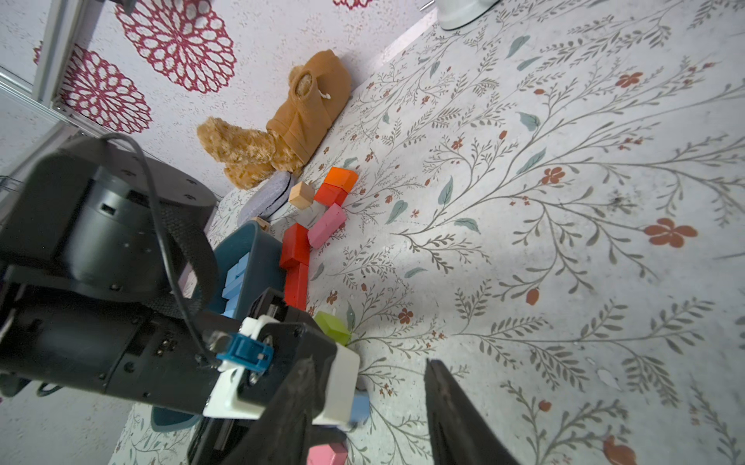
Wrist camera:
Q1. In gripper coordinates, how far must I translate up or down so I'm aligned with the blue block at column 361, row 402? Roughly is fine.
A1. Move the gripper 5 in down.

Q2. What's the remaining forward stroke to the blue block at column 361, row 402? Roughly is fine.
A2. 3 in along the approach axis.

